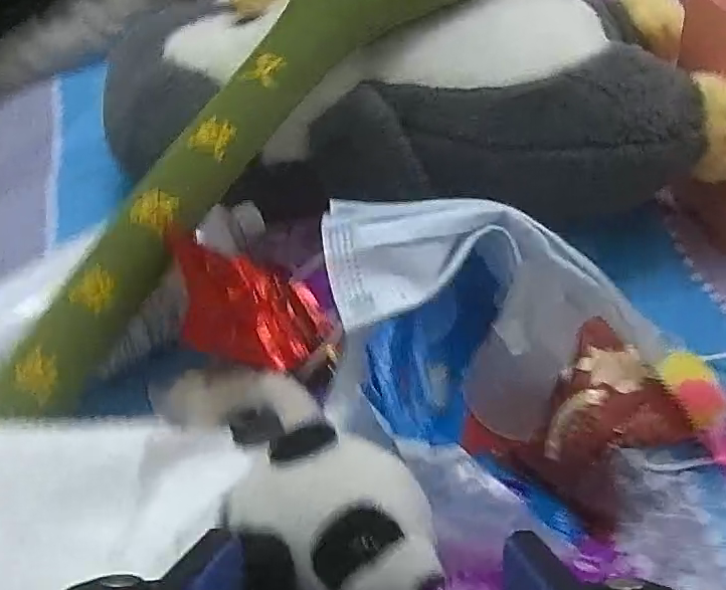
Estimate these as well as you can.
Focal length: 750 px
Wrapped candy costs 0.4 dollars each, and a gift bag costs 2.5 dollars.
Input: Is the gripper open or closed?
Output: It's open
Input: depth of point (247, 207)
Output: Its depth is about 0.339 meters.
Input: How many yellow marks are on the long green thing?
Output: Five
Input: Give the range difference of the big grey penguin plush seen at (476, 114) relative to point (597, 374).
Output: Around 0.078 meters deeper.
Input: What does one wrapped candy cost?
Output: 0.4 dollars
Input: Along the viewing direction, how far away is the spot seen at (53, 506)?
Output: That's 0.203 meters.
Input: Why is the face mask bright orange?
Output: The face mask isn't orange; it's pale blue.
